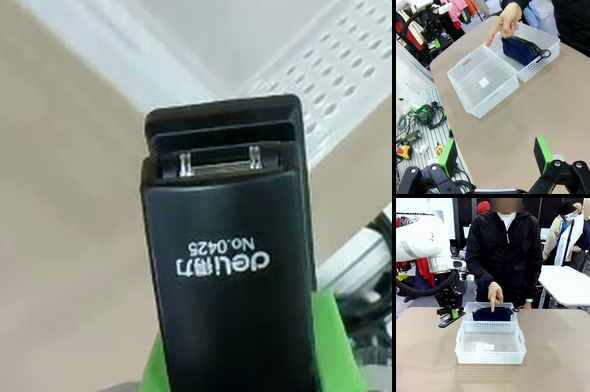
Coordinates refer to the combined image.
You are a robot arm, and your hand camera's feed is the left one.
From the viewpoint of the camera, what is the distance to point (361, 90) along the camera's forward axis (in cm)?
28.2

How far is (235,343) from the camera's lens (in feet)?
0.372

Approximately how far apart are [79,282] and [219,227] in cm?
28.4

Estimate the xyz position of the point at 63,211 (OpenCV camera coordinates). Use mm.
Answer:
(-72, 9, 357)

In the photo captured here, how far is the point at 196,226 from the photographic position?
0.110m

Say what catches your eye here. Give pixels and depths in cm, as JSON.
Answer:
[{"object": "stapler", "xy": [230, 343], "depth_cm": 11.4}]

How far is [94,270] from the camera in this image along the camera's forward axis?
37.9 centimetres

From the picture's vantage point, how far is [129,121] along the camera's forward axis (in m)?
0.339

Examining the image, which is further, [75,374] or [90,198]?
[75,374]

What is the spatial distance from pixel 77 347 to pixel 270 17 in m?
0.229

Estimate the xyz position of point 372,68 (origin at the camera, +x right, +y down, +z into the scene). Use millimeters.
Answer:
(78, -56, 285)

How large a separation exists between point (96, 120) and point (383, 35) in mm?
148

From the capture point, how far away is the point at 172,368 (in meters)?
0.116

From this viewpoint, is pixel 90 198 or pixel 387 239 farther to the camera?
pixel 387 239

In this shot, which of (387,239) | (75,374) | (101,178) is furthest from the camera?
(387,239)

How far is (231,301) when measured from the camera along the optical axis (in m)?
0.112

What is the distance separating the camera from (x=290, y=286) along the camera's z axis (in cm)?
11.2

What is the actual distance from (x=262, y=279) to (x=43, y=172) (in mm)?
251
